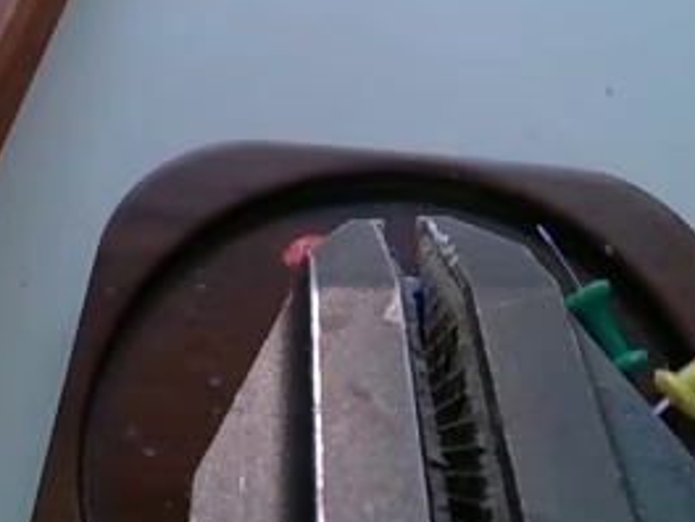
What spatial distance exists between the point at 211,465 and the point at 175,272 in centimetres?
8.2

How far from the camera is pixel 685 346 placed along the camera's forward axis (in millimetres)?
148

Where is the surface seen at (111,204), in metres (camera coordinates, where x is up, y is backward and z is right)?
(0.009, -0.162, -0.038)

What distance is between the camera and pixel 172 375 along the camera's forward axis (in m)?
0.14

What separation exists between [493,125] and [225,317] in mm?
59

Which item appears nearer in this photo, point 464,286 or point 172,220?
point 464,286

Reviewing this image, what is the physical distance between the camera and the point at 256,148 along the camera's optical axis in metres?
0.16

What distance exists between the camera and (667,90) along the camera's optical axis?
18.1 centimetres

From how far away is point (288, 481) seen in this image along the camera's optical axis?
2.63 inches

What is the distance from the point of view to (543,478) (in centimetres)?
6.7

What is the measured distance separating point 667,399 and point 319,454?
9.0 centimetres

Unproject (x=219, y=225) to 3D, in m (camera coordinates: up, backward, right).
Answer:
(0.005, -0.153, -0.019)

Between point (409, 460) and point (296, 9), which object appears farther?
point (296, 9)

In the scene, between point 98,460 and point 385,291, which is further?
point 98,460

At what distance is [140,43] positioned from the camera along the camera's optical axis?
0.18 metres

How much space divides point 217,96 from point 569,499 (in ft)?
0.40

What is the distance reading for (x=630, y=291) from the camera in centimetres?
15.4
